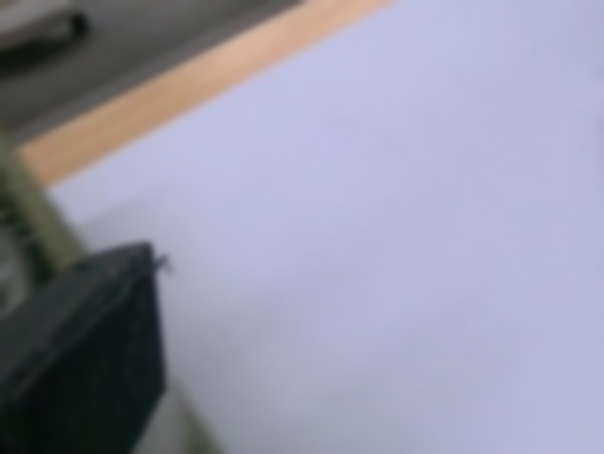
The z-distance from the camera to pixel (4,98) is 170.6cm.
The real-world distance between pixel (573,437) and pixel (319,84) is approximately 30.9cm.
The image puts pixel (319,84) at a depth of 48.0cm.
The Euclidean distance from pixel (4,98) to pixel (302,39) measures 138.1cm.
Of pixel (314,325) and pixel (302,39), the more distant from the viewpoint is pixel (302,39).
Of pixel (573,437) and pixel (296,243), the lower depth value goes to pixel (573,437).
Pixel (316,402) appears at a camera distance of 30.5cm.
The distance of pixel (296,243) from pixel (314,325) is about 6.0cm.
